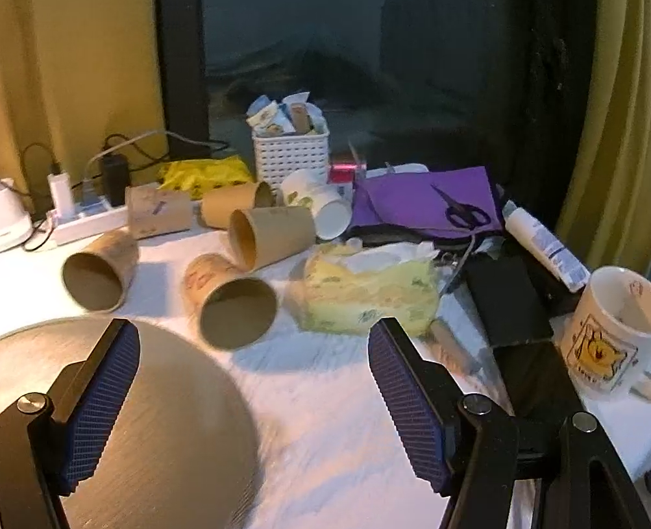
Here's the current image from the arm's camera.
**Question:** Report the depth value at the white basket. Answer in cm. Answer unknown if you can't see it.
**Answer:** 51.5 cm.

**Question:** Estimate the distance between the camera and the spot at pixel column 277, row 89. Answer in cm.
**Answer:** Roughly 64.6 cm.

